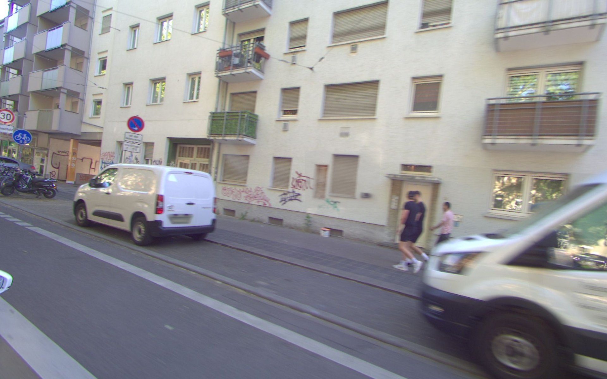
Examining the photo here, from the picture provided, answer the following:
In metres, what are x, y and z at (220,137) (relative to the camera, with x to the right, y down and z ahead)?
(-3.67, -2.52, 13.51)

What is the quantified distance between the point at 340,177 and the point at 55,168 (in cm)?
2562

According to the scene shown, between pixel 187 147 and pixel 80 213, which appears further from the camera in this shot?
pixel 187 147

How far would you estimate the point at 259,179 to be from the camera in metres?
13.3

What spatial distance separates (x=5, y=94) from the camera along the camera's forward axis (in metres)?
26.4

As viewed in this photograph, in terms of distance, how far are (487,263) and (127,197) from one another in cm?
728

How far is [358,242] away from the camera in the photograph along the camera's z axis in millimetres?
10582

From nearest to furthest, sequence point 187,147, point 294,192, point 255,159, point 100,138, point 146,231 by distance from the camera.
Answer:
point 146,231
point 294,192
point 255,159
point 187,147
point 100,138

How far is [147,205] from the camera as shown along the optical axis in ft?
22.5

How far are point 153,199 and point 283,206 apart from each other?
6.24m

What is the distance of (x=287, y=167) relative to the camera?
12662mm

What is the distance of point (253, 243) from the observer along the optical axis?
8635 mm

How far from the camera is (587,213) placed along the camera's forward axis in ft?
9.34

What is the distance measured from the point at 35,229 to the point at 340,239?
8.39m

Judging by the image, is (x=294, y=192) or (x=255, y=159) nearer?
(x=294, y=192)

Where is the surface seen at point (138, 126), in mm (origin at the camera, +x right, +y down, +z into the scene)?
(-6058, -2531, 11393)

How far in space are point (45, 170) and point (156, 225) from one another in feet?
83.1

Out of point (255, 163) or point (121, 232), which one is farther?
point (255, 163)

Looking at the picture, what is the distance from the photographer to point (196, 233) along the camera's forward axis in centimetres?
738

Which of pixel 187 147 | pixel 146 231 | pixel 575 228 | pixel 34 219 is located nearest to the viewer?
pixel 575 228

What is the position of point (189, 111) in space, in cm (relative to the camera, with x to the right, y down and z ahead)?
(-578, -418, 1561)

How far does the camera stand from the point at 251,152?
13574mm

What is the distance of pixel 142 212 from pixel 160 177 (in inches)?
33.7
